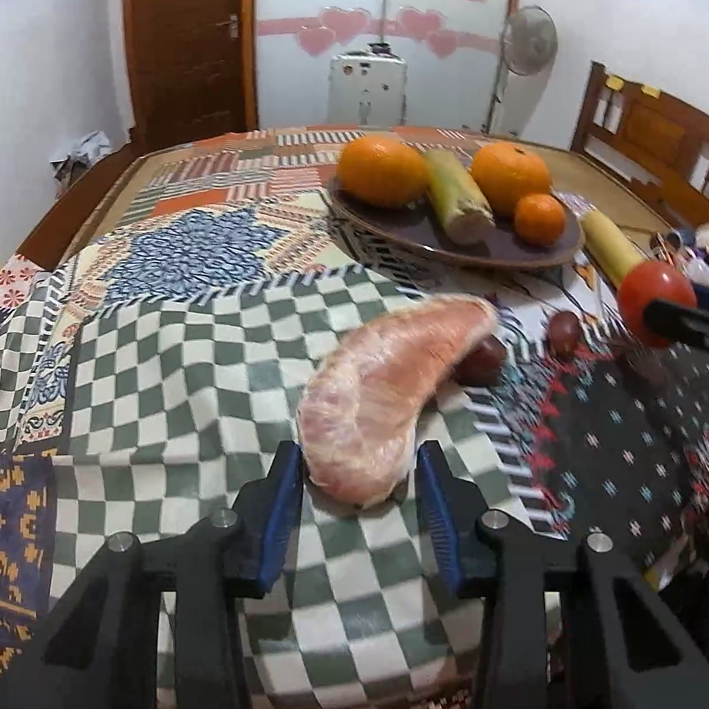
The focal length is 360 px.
* **width of the pink peeled pomelo segment (meters):** 0.04
